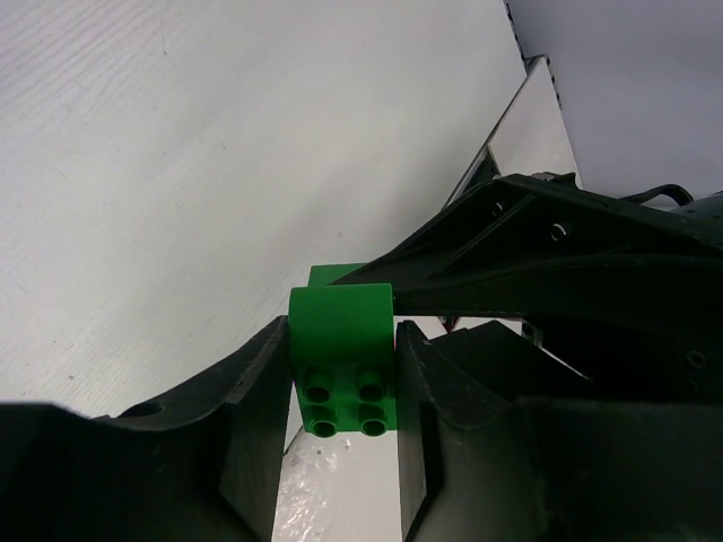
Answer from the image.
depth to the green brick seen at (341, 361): 13.1 cm
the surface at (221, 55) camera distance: 30.5 cm
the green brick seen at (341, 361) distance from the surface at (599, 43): 62.5 cm
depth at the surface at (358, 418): 14.1 cm
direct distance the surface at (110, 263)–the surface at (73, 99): 9.7 cm
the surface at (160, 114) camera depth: 28.5 cm
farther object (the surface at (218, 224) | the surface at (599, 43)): The surface at (599, 43)
